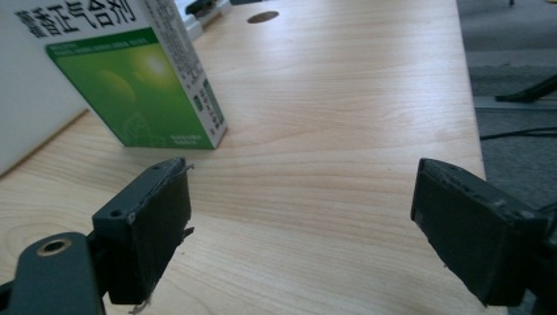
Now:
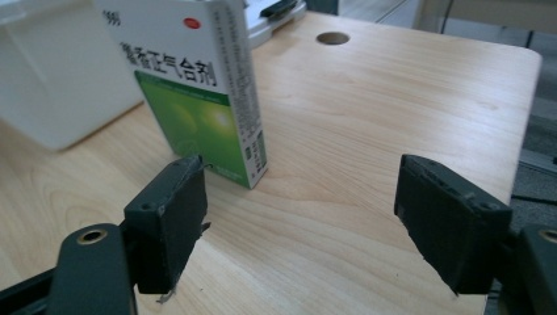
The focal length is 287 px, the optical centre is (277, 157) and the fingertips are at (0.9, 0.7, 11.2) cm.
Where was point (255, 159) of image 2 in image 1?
[209, 111]
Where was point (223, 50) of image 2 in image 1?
out of view
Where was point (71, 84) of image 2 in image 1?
out of view
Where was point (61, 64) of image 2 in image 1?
out of view
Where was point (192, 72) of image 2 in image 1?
[105, 13]
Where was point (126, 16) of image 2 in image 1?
out of view
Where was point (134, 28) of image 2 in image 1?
out of view
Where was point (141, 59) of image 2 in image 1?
[45, 25]
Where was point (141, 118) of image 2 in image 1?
[81, 129]
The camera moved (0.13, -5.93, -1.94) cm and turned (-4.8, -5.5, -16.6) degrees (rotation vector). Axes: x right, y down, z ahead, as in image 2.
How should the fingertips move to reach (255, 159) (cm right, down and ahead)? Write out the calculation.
Match in image 1: (209, 111)
Lens distortion: small
Without the rotation = (209, 111) rotated by (4.8, 5.5, 16.6) degrees = (256, 73)
Parallax in y = 73 − 159 = -86 px
Pixels from centre = 73 − 157 = -84 px
Depth = (focal length × move down − pixels from centre × move ahead) ÷ parallax = (287 × (-5.93) − (-84) × (-1.94)) ÷ (-86) = (-1701.91 − 162.96) ÷ (-86) = -1864.87 ÷ (-86) = 21.7 cm
Right of the camera = (x − centre x) × depth ÷ focal length = (255 − 277) × 21.7 ÷ 287 = -1.7 cm
Down from the camera = (y − centre y) × depth ÷ focal length = (159 − 157) × 21.7 ÷ 287 = 0.2 cm
Offset = (right, down, depth) − fingertips = (-1.7, 0.2, 21.7) − (0.9, 0.7, 11.2) = (-2.6, -0.5, 10.5) cm
Between the fingers? no
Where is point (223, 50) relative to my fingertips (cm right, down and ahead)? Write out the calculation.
Match in image 1: out of view, so can't triangulate
Estimated depth ≈ 15.1 cm
Right of the camera = (x − centre x) × depth ÷ focal length = (223 − 277) × 15.1 ÷ 287 = -2.8 cm
Down from the camera = (y − centre y) × depth ÷ focal length = (50 − 157) × 15.1 ÷ 287 = -5.6 cm
Offset = (right, down, depth) − fingertips = (-2.8, -5.6, 15.1) − (0.9, 0.7, 11.2) = (-3.7, -6.3, 3.9) cm
Between the fingers? no
